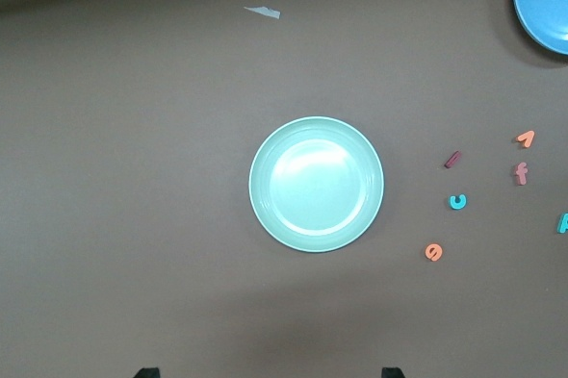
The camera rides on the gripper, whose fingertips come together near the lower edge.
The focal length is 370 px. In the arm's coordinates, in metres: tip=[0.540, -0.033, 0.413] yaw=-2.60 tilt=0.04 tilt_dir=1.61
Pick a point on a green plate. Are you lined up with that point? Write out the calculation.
Green plate: at (317, 182)
Where the gripper would land: (294, 243)
Offset right in the image ~ 0.035 m
Offset up in the image ~ 0.091 m
Image right, in the arm's axes = (cos(yaw), sin(yaw)) = (cos(-2.60), sin(-2.60)) = (-0.857, -0.516)
Image up, in the arm's axes = (-sin(yaw), cos(yaw)) = (0.516, -0.857)
Move = offset right * image right + offset up * image up = 0.035 * (-0.857, -0.516) + 0.091 * (0.516, -0.857) = (0.017, -0.096) m
Goal = tip + move = (0.540, -0.033) + (0.017, -0.096) = (0.557, -0.129) m
Length of the move = sqrt(0.017**2 + (-0.096)**2) = 0.097 m
Lined up (within 0.02 m)? 0.097 >= 0.02, so no
